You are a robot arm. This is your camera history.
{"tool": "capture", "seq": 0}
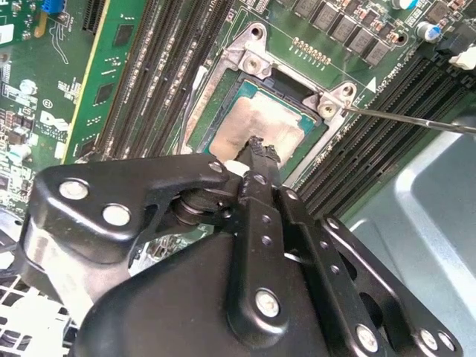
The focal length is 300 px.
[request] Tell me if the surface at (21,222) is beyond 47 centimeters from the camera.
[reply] no
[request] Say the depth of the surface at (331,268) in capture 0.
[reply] 8.5 centimeters
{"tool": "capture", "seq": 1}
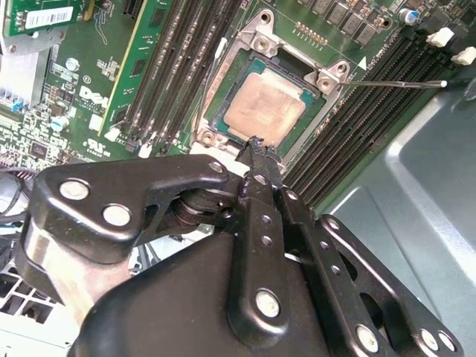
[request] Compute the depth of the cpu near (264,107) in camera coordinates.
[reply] 19.0 centimeters
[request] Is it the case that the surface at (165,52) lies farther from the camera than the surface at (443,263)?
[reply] yes
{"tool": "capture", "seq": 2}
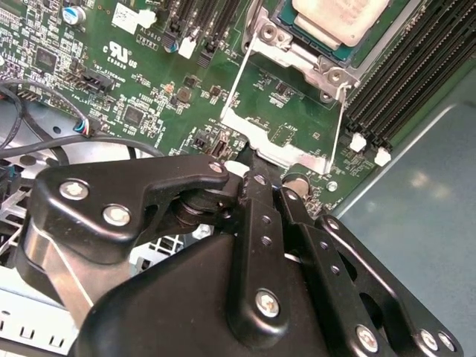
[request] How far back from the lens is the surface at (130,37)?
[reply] 16.7 centimeters
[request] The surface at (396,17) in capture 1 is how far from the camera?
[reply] 16.5 centimeters
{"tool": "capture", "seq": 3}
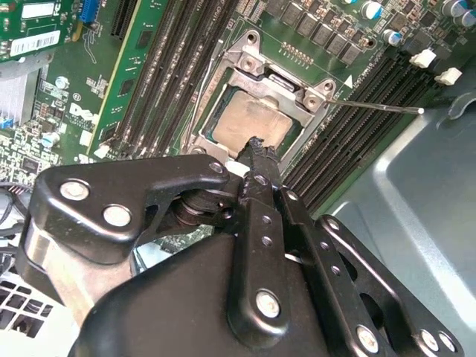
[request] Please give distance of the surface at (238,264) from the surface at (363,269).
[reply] 5.3 centimeters
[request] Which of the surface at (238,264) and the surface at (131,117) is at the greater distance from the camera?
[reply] the surface at (131,117)
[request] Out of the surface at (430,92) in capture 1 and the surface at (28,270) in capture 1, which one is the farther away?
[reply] the surface at (430,92) in capture 1
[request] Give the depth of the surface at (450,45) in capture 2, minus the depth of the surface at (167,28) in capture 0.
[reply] 2.5 centimeters
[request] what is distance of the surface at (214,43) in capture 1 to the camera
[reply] 17.5 centimeters
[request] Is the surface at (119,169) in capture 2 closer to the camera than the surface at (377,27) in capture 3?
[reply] yes
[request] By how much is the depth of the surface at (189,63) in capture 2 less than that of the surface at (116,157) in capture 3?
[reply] 4.5 centimeters
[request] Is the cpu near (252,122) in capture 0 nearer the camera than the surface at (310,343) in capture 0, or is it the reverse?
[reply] the surface at (310,343) in capture 0
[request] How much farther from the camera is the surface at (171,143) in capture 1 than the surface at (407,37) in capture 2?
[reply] 5.2 centimeters
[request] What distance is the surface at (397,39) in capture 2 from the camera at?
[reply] 16.2 centimeters
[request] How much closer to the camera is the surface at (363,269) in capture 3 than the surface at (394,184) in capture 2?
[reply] 8.9 centimeters
